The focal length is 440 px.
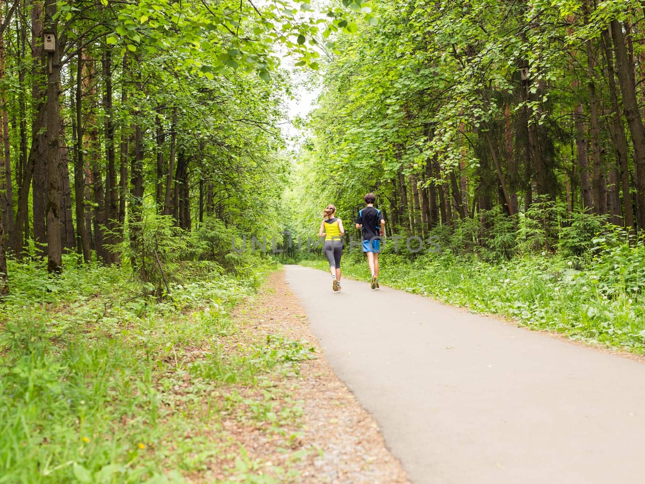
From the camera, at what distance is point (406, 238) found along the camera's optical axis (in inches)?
717

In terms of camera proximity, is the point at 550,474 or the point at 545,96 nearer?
the point at 550,474

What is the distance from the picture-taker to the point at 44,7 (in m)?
10.2

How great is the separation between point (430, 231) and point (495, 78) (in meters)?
6.08

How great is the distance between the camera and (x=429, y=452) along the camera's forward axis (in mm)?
2707

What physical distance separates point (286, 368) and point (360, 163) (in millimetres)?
10570

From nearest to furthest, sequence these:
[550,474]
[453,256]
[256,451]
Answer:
1. [550,474]
2. [256,451]
3. [453,256]

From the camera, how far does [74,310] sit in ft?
23.8

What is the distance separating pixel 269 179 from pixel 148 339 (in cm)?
1887

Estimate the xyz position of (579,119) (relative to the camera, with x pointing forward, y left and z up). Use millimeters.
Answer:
(14732, -8718, 4172)

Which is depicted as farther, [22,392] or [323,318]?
[323,318]

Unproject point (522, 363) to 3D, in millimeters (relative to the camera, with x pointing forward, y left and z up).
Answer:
(4379, -2017, -1222)

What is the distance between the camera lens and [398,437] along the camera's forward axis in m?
2.92

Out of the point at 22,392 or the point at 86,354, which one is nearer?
the point at 22,392

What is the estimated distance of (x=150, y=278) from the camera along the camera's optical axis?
812 cm

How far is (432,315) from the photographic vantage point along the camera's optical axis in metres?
7.38

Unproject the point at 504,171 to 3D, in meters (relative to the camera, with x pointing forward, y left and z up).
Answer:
(13.81, -5.78, 2.24)

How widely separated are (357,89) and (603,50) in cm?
746

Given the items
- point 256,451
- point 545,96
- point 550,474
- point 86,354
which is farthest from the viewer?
point 545,96

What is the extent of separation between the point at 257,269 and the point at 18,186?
13910 mm

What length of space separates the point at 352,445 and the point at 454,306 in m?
6.17

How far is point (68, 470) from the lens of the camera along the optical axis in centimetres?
229

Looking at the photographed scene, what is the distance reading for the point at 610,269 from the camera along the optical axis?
739 centimetres
